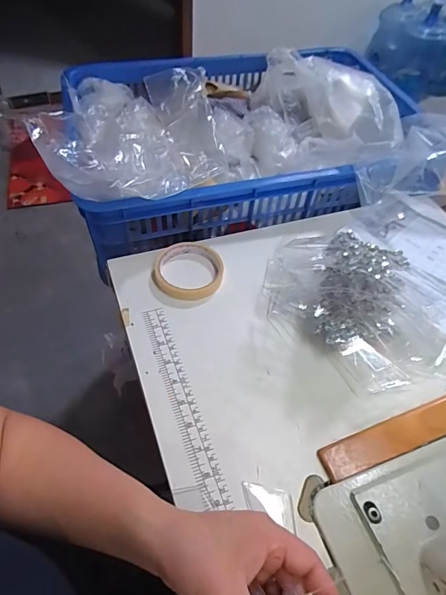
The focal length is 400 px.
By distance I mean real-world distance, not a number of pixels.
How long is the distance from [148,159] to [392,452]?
0.42 m

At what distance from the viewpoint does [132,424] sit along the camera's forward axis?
112.0 cm

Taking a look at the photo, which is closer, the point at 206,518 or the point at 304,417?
the point at 206,518

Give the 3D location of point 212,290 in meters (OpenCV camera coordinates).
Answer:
(-0.014, -0.009, 0.505)

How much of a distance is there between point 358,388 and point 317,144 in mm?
385

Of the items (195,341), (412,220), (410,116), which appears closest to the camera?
(195,341)

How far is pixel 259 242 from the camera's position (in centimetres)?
58.1

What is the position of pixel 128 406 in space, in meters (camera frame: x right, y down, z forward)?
(-0.272, 0.311, 1.137)

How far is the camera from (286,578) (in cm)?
27.6

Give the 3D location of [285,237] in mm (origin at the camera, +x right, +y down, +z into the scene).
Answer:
(90, -87, 589)

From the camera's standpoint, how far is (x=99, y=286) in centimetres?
135.4

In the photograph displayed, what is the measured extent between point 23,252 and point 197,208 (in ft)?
4.20

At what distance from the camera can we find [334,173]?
1.981ft

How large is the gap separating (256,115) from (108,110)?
0.26 m

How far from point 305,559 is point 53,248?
5.237 ft

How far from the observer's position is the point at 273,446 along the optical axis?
400mm

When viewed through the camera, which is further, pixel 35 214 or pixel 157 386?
pixel 35 214

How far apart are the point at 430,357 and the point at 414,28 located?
2360mm

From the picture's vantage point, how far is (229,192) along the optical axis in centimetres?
56.5

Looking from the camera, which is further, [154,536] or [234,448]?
[234,448]

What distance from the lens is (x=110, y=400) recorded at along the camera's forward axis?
117.1 cm

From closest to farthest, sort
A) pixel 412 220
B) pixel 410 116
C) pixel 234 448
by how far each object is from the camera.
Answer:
pixel 234 448 < pixel 412 220 < pixel 410 116

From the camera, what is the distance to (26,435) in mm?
342
